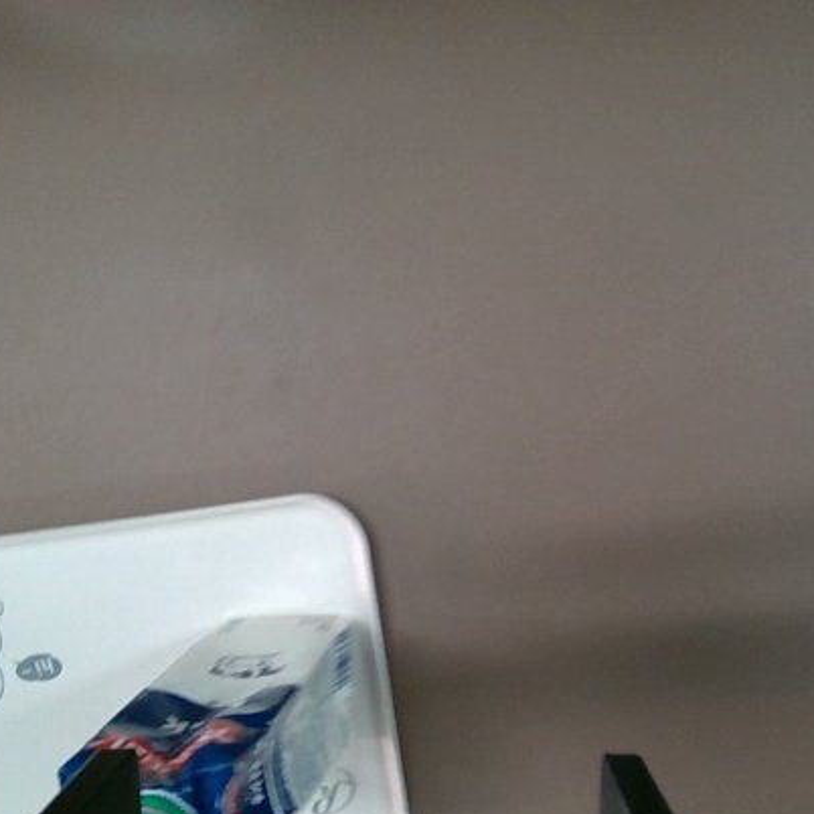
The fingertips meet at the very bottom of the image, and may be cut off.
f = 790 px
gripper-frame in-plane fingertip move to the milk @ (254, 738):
Left by 0.053 metres and down by 0.047 metres
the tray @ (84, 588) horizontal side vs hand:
Left
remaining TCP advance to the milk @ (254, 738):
0.121 metres
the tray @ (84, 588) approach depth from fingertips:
0.283 metres
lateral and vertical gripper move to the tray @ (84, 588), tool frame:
Left by 0.185 metres and down by 0.030 metres
